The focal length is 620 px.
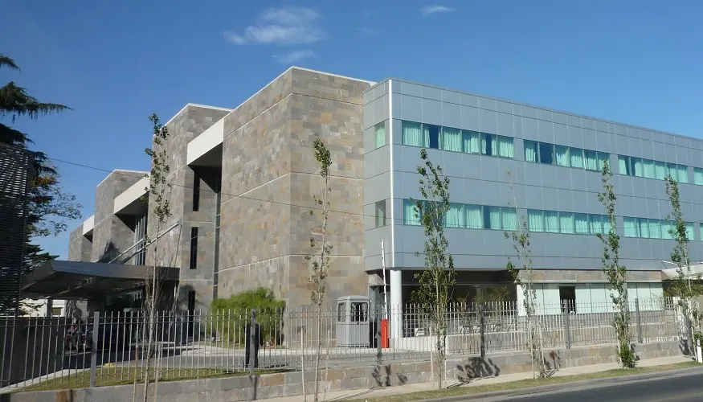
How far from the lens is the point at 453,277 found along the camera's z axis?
19875 mm

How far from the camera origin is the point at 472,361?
65.3ft

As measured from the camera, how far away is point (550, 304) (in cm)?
3653

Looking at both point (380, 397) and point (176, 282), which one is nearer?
point (380, 397)

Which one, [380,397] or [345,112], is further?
[345,112]

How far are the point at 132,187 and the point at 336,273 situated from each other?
29.4m

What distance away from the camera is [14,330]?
14.6 metres

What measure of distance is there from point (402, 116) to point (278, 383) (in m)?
21.1

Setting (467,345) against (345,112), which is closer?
(467,345)

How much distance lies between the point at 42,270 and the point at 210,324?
43.4ft

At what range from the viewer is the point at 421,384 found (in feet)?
60.3

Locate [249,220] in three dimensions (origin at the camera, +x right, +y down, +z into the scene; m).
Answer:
(-6.26, 1.21, 38.12)

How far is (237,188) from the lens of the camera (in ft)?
132

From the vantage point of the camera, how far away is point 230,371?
16.7 metres

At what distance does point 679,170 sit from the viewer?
46469 mm

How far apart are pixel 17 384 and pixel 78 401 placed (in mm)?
2853

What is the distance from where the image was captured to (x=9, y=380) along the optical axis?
48.2 ft

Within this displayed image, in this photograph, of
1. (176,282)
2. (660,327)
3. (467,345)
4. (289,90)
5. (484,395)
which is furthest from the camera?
(176,282)

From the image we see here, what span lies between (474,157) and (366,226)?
7.73m

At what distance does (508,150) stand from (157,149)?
26298 mm

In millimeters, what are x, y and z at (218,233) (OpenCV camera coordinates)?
(-9404, 2308, 44094)

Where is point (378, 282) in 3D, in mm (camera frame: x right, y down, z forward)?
(1513, 4518, 34438)

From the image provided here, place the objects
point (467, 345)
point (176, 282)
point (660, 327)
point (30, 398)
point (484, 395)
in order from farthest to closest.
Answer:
point (176, 282) → point (660, 327) → point (467, 345) → point (484, 395) → point (30, 398)
